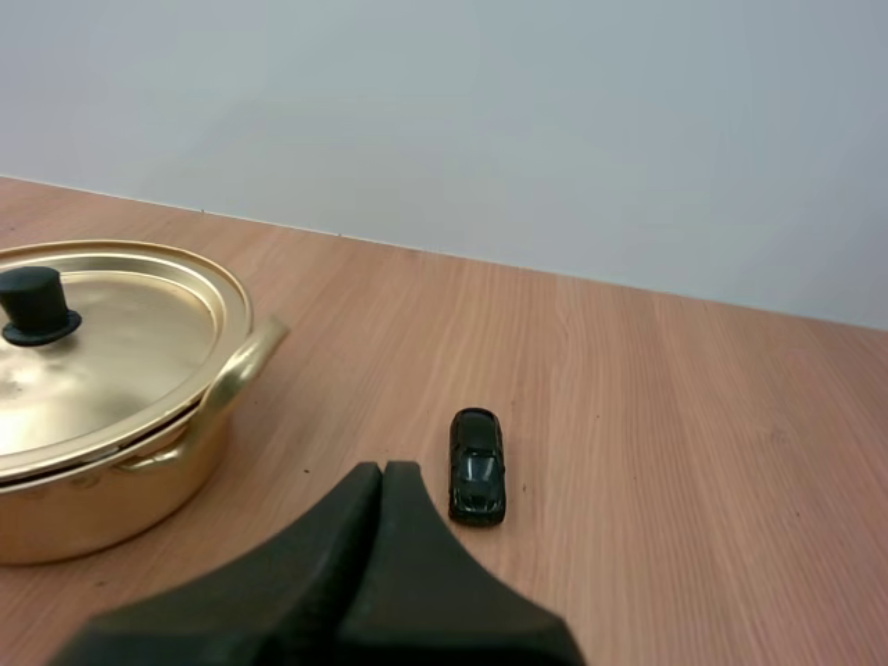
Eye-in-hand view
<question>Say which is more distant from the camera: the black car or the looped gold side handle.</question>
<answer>the black car</answer>
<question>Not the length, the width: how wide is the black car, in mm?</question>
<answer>26 mm</answer>
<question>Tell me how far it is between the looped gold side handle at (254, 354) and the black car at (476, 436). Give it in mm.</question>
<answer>125 mm</answer>
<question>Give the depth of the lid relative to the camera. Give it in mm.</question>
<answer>227 mm</answer>
